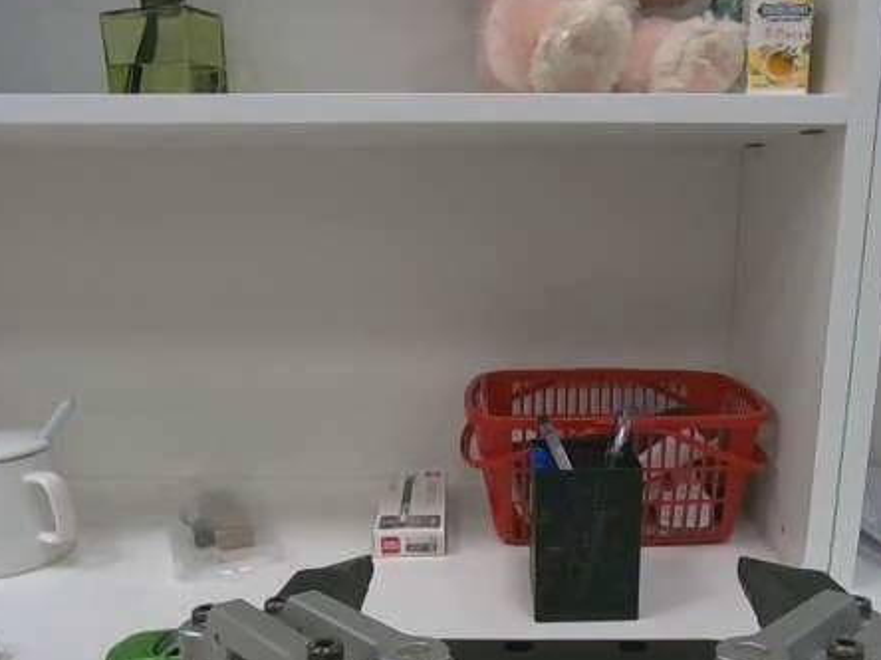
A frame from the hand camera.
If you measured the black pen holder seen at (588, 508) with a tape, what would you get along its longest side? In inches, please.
5.0 in.
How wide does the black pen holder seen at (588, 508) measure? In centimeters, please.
7.0 cm.
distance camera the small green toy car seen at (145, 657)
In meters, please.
0.457 m.
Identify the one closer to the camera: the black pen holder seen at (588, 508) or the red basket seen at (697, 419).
The black pen holder.
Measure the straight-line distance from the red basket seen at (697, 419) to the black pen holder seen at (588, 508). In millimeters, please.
140 mm.
